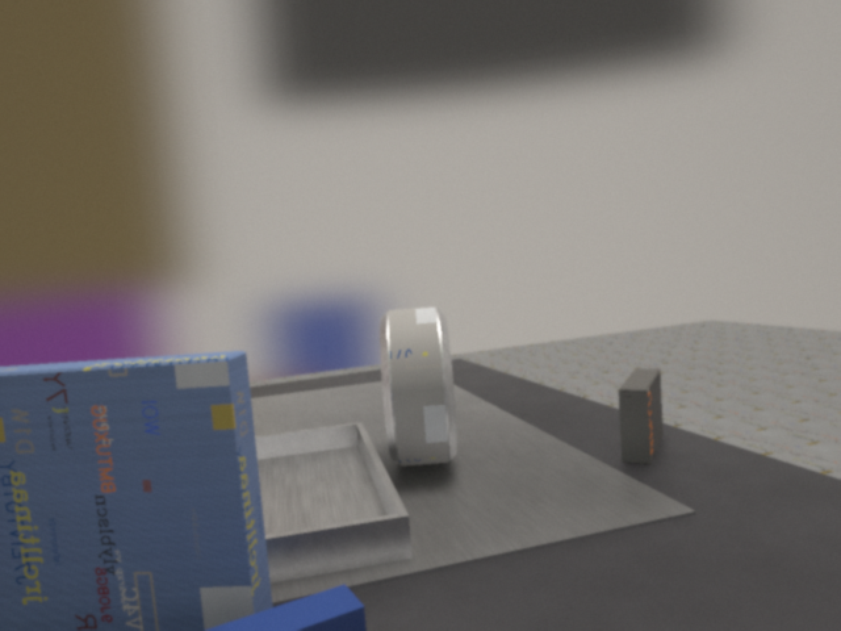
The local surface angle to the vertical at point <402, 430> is 19°.
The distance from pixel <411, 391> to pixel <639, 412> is 11.7 centimeters.
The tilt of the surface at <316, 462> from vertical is 90°.
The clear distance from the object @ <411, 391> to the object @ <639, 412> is 8.5 centimeters.
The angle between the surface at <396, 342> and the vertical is 43°.
